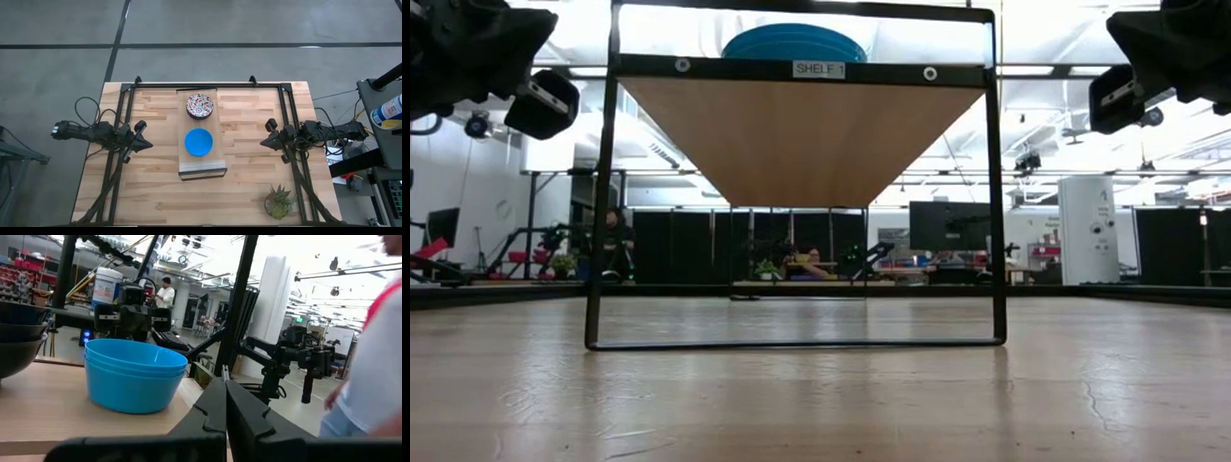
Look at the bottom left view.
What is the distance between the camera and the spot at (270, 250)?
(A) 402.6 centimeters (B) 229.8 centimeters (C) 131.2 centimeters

A

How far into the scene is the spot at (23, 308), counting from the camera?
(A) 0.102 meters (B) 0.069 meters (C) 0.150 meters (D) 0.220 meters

D

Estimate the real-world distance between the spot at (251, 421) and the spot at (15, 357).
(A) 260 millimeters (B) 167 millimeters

A

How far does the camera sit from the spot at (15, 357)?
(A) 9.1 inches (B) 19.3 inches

A

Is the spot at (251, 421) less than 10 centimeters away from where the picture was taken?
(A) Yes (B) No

A

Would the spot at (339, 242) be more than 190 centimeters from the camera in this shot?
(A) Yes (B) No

A

